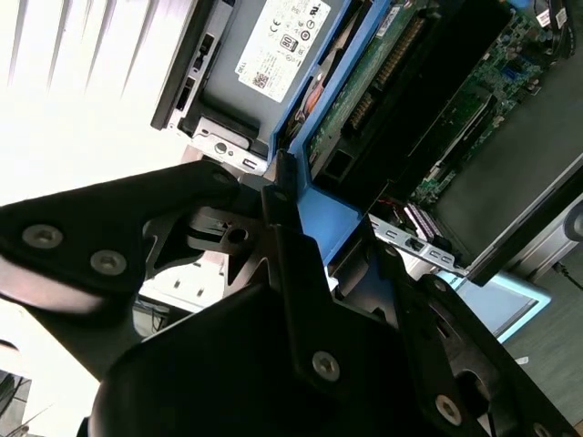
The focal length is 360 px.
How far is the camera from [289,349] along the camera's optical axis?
7.0 centimetres

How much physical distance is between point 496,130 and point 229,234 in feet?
1.49

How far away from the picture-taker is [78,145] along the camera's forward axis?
0.46m

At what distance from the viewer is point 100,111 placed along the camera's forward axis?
0.44 meters

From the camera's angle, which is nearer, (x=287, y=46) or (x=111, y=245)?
(x=111, y=245)

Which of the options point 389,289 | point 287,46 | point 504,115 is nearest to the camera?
point 389,289

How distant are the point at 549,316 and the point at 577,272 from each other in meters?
0.28

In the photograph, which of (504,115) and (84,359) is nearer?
(84,359)

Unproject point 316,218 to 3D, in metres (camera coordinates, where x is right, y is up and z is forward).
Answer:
(0.009, -0.001, 0.131)

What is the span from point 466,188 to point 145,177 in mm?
445

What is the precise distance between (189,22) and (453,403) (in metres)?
0.26

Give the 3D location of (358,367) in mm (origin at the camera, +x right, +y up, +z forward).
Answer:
(14, -31, 73)

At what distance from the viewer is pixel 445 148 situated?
0.39 m

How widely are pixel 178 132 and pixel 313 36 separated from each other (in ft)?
0.42

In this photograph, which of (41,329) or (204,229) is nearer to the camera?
(41,329)

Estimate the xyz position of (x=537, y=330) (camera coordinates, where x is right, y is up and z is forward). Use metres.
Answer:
(1.344, -0.618, 1.937)

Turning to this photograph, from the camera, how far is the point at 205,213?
0.339 feet

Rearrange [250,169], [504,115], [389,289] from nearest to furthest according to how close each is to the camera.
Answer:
[389,289] < [250,169] < [504,115]

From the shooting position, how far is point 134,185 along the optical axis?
90 mm

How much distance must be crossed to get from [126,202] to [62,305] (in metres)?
0.03

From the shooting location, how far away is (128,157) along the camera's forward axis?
47.0cm

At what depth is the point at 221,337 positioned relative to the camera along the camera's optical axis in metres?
0.07

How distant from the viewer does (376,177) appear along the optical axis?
12.4cm
